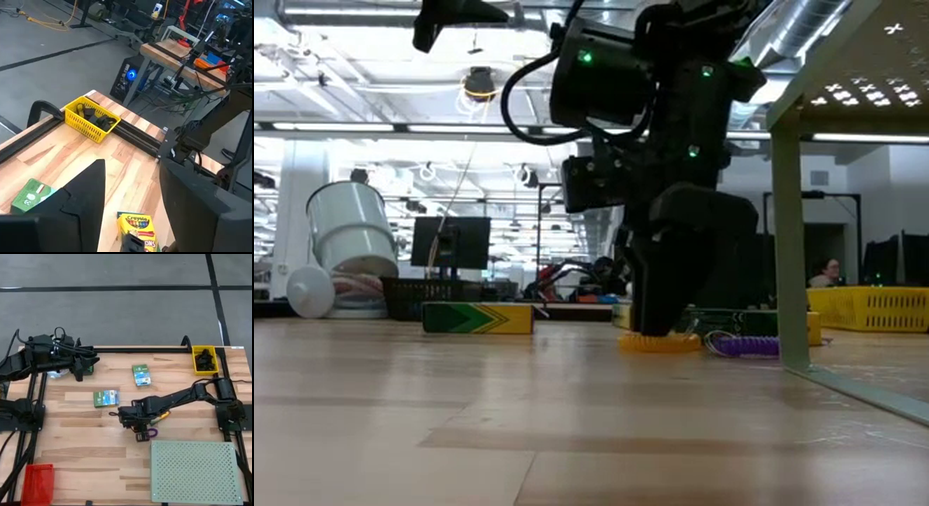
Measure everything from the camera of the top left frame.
> How far from the tips of my gripper is the crayon box at <139, 229>?
Approx. 16.3 inches
